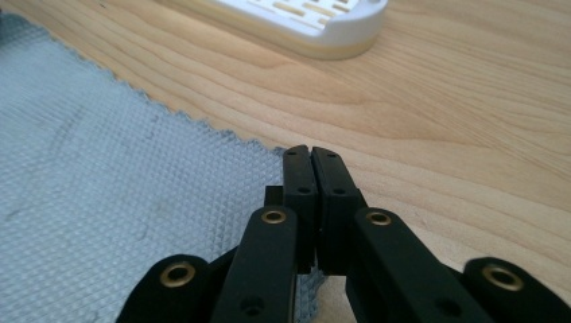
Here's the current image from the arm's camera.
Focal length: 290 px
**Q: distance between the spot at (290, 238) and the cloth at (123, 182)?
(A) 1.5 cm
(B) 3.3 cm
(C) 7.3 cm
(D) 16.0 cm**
(C) 7.3 cm

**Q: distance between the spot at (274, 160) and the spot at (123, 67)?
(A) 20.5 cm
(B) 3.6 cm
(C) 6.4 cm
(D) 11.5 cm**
(D) 11.5 cm

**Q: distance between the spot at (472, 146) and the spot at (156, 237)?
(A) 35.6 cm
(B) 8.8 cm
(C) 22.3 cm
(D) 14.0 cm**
(D) 14.0 cm

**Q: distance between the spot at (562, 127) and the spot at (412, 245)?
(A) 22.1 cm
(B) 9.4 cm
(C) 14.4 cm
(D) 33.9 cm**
(C) 14.4 cm

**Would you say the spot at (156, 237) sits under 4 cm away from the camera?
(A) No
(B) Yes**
(A) No

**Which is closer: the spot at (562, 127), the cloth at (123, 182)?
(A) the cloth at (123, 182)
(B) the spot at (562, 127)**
(A) the cloth at (123, 182)

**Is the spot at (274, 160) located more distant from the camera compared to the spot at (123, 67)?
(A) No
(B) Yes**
(A) No

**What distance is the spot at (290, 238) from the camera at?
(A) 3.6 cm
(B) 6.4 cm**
(B) 6.4 cm

